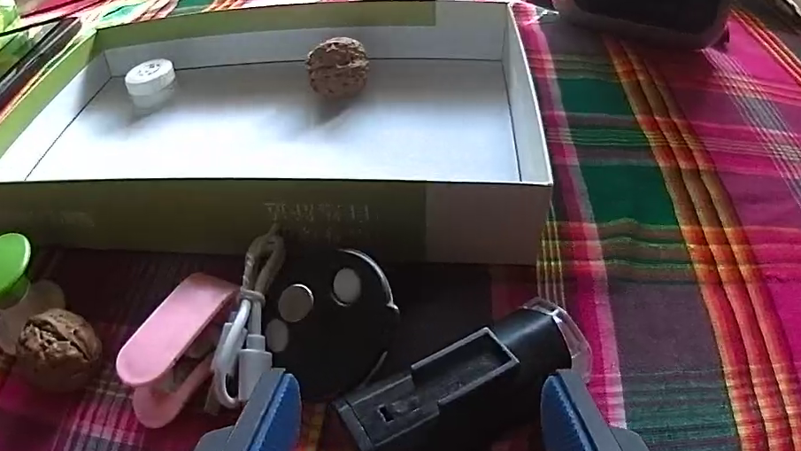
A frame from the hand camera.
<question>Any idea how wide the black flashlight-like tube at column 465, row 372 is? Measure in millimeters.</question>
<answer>26 millimeters</answer>
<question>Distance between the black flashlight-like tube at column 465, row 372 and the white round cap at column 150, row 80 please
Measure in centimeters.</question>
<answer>21.9 centimeters</answer>
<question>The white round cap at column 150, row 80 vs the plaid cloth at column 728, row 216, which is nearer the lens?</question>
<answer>the plaid cloth</answer>
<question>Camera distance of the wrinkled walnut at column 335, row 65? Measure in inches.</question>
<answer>9.4 inches</answer>
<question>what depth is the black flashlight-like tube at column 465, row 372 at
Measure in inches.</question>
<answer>5.3 inches</answer>
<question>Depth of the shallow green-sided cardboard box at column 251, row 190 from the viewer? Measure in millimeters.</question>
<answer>163 millimeters</answer>
